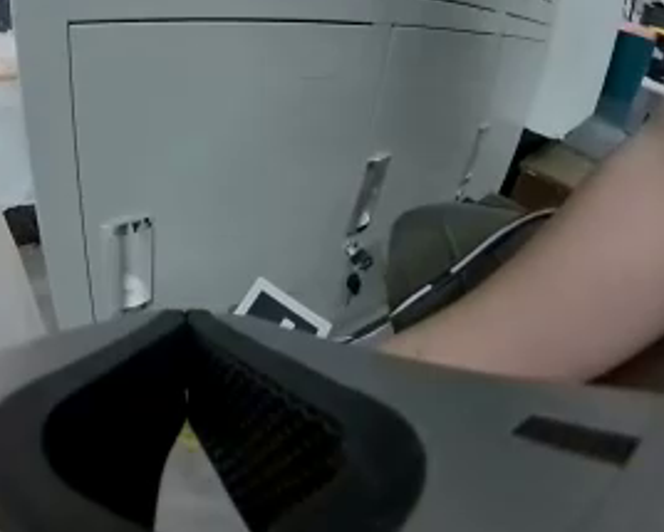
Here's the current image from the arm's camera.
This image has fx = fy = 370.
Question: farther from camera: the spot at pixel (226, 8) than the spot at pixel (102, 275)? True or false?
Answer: false

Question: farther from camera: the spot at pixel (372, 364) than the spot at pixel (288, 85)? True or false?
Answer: false

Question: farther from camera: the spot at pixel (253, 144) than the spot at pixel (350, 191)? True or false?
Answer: false

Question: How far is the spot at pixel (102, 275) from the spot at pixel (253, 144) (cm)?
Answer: 16.3 centimeters

